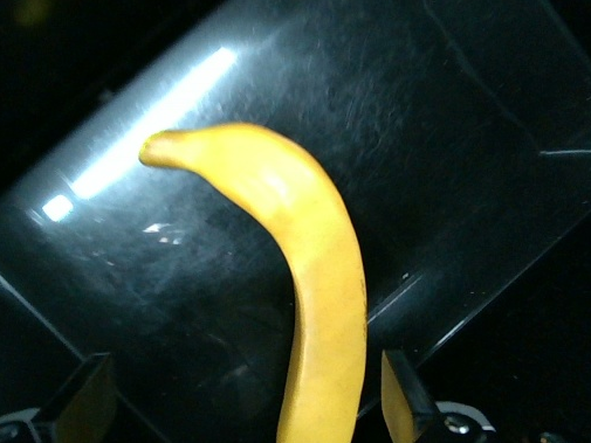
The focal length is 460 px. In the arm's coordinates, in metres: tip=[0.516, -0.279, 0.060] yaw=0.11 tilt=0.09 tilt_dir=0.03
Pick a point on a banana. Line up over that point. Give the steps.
Banana: pixel (306, 291)
Where the gripper would land: (248, 299)
Error right in the picture ≈ 0.025 m
Error up in the picture ≈ 0.015 m
Picture right, in the arm's axes = (cos(yaw), sin(yaw)) = (cos(0.11), sin(0.11)) = (0.994, 0.110)
Picture up, in the arm's axes = (-sin(yaw), cos(yaw)) = (-0.110, 0.994)
Move = error right × picture right + error up × picture up = 0.025 × (0.994, 0.110) + 0.015 × (-0.110, 0.994) = (0.023, 0.018) m
Goal = tip + move = (0.516, -0.279) + (0.023, 0.018) = (0.539, -0.261) m
Distance to move = √(0.023² + 0.018²) = 0.029 m
Lined up to begin with (within 0.02 m)? 0.029 ≥ 0.02, so no
